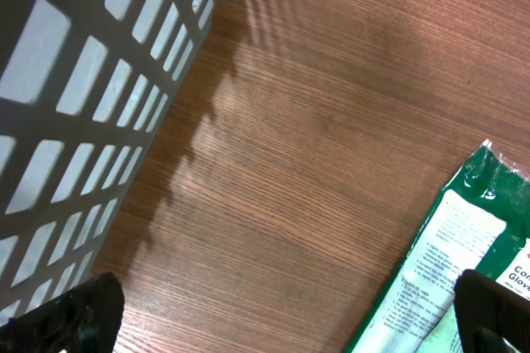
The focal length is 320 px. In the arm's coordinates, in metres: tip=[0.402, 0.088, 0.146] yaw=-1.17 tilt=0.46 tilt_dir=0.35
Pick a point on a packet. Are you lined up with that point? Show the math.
Packet: pixel (501, 221)
Spot straight below the gripper: (283, 221)
Error right in the picture ≈ 0.168 m
Error up in the picture ≈ 0.003 m
Picture right, in the arm's axes = (cos(yaw), sin(yaw)) = (cos(-1.17), sin(-1.17)) = (0.390, -0.921)
Picture up, in the arm's axes = (-sin(yaw), cos(yaw)) = (0.921, 0.390)
Move = error right × picture right + error up × picture up = 0.168 × (0.390, -0.921) + 0.003 × (0.921, 0.390) = (0.068, -0.154) m
New position = tip + move = (0.402, 0.088) + (0.068, -0.154) = (0.470, -0.066) m
Length of the move = √(0.068² + (-0.154)²) = 0.168 m
Lined up (within 0.02 m)? 0.168 ≥ 0.02, so no
